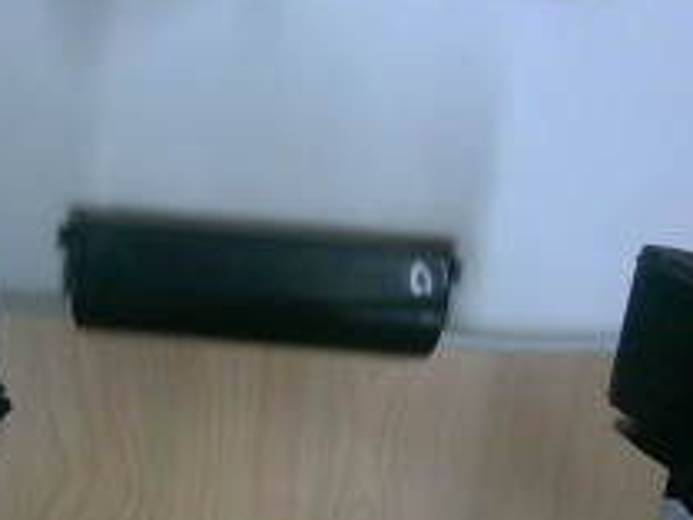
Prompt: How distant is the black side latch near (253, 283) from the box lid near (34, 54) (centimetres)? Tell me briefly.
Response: Somewhere around 5.4 cm.

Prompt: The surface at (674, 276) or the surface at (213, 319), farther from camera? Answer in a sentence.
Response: The surface at (213, 319) is the more distant one.

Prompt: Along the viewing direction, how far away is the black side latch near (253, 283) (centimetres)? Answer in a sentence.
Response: Its depth is about 12.6 cm.

